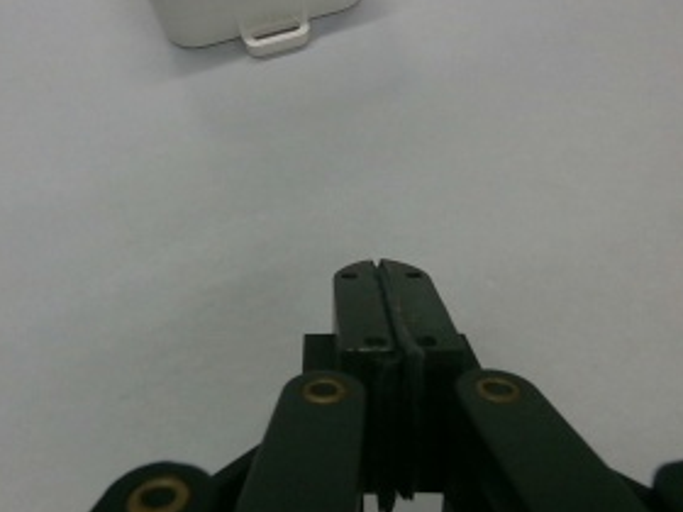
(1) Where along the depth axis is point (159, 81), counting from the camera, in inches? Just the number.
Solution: 6.8
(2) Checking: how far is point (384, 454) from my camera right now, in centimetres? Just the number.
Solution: 7.8
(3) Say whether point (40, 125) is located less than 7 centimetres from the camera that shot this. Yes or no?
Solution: no
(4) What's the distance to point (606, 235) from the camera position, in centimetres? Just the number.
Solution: 15.0
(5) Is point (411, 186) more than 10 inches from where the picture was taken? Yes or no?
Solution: no
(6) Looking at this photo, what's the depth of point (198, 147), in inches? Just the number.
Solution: 6.4
